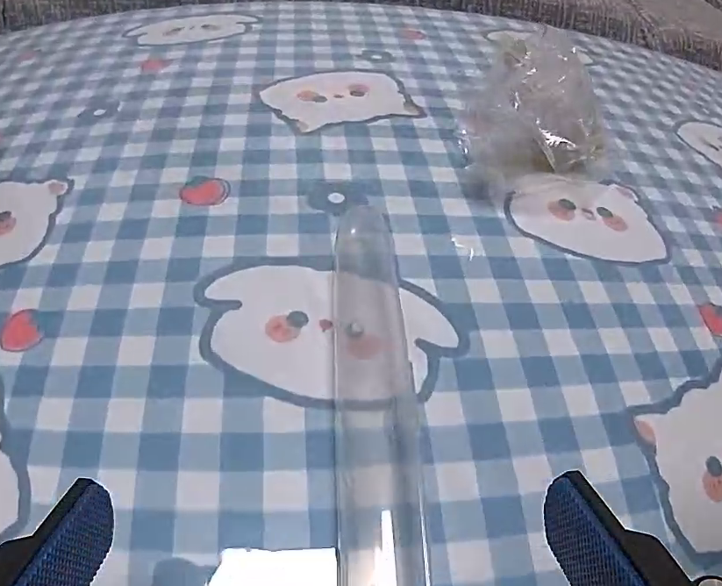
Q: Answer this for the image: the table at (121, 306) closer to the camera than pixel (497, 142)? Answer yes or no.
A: Yes.
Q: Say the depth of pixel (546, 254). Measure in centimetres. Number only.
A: 26.5
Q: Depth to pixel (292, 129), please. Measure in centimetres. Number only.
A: 32.1
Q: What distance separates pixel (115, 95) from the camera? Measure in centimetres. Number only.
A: 34.6
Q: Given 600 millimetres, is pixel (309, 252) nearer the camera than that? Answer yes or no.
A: Yes.
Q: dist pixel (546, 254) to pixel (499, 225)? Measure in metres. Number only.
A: 0.029
